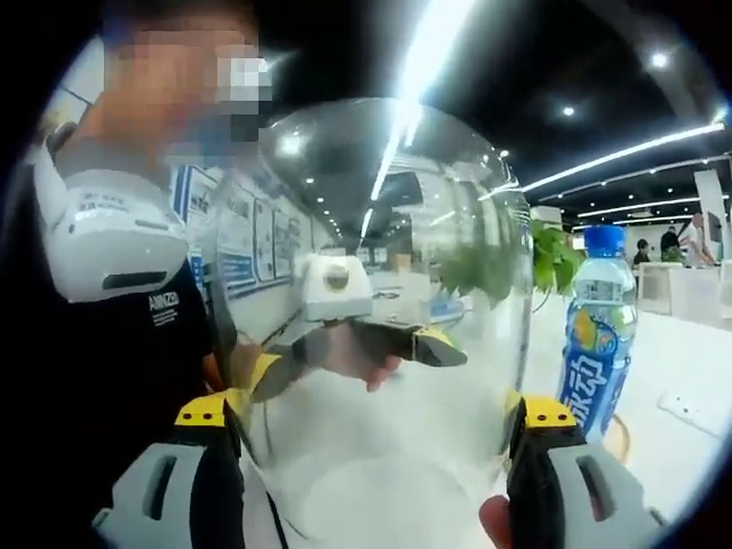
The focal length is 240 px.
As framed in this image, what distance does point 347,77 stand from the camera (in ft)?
5.905

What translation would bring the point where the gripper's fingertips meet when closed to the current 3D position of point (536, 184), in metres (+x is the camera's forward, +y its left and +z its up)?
(3.654, -3.201, 1.993)

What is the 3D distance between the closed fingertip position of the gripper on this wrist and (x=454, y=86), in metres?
2.854

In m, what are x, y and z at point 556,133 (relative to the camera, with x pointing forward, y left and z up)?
(2.140, -2.461, 2.028)

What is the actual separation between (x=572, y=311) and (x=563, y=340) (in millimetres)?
424

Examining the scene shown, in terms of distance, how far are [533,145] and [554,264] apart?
3.581 metres

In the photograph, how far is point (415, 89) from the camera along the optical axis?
6.484 ft

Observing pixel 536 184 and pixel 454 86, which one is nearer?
pixel 454 86

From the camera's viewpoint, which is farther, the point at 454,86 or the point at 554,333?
the point at 454,86

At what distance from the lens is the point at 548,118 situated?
6.286ft

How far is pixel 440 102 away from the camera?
2.163 metres

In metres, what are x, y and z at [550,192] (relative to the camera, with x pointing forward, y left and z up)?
(3.976, -3.766, 1.921)

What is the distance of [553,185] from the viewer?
3.654 m

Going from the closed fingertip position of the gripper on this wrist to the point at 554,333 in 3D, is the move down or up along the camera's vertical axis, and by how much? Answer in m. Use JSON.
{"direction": "down", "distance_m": 0.079}

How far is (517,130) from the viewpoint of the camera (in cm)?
239.3

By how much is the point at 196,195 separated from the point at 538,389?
239.6 centimetres

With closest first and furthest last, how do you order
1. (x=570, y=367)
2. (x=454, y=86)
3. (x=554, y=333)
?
(x=570, y=367) → (x=554, y=333) → (x=454, y=86)

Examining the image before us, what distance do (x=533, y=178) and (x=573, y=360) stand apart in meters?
4.936

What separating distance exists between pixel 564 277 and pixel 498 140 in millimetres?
3355

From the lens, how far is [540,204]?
185.51 inches

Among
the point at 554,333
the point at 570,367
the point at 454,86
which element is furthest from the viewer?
the point at 454,86

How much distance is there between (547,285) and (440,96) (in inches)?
106.43

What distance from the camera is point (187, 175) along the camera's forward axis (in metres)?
1.394

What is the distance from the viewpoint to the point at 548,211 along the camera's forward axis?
463.6 centimetres

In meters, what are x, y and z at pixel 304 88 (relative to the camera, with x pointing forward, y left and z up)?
(1.915, 0.769, 2.085)
